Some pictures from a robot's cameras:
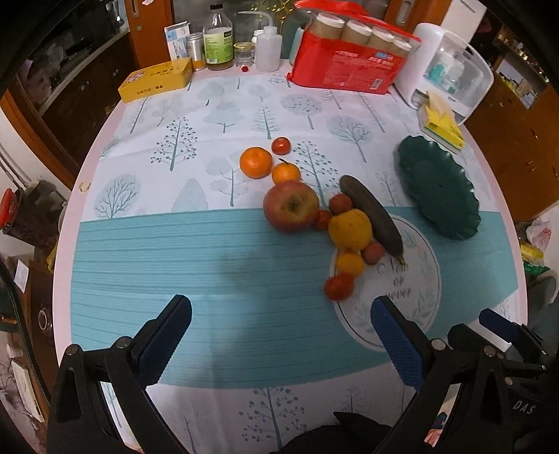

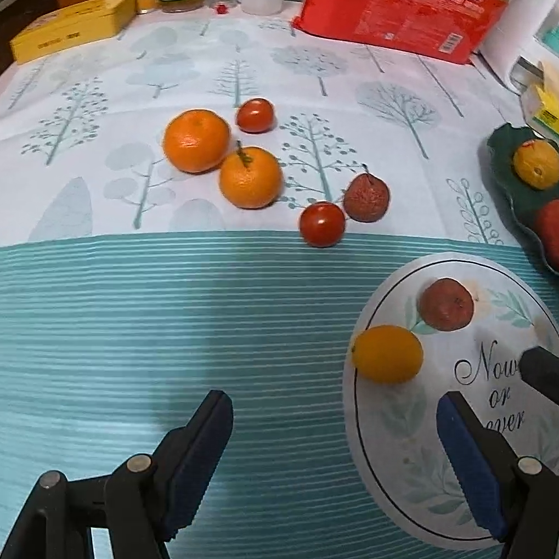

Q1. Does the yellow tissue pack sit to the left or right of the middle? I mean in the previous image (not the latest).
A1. Left

